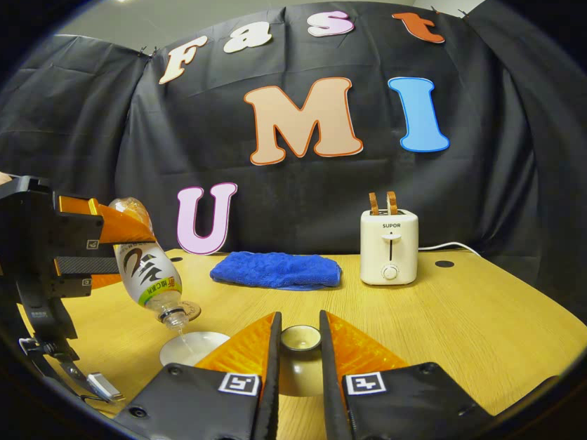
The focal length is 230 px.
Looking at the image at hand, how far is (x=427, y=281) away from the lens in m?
0.430

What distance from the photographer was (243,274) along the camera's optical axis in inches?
21.43

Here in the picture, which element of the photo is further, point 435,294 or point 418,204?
point 418,204

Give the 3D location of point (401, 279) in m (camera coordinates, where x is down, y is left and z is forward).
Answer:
(0.147, -0.231, 0.426)

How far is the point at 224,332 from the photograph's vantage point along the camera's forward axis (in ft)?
1.029

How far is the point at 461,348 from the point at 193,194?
3.368 ft

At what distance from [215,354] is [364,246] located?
433mm

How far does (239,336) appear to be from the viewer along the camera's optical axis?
108 mm

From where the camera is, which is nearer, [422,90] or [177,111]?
[422,90]

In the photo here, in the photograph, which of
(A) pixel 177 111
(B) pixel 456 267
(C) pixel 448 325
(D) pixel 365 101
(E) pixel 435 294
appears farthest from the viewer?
(A) pixel 177 111

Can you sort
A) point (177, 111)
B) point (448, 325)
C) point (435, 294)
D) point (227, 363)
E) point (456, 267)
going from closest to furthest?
1. point (227, 363)
2. point (448, 325)
3. point (435, 294)
4. point (456, 267)
5. point (177, 111)

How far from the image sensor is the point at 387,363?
73 mm

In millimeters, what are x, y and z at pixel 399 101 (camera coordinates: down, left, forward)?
(-454, -353, 589)

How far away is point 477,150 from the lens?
1.652ft

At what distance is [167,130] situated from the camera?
2.880 ft

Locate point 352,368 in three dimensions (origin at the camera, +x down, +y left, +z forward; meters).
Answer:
(0.073, -0.024, 0.074)

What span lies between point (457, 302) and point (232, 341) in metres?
0.407

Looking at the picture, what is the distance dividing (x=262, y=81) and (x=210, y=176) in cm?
48.7

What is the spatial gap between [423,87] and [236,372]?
0.872 metres

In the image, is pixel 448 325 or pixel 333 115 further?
pixel 333 115

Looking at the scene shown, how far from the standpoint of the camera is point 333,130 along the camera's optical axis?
685 millimetres

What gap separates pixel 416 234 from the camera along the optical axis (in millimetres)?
413

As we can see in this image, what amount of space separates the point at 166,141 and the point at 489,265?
1371 mm
